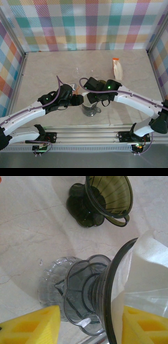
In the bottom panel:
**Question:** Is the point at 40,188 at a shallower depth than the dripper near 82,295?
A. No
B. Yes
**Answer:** A

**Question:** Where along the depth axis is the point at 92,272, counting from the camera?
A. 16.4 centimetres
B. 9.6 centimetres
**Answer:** A

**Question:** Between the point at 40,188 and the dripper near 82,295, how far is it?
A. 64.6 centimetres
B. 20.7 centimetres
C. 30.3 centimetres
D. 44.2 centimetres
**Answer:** B

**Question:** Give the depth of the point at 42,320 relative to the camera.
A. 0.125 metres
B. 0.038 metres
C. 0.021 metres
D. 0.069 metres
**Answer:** D

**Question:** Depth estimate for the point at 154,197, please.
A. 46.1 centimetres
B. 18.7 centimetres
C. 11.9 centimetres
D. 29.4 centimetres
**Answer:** A

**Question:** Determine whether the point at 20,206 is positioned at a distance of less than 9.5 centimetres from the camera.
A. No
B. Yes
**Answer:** A

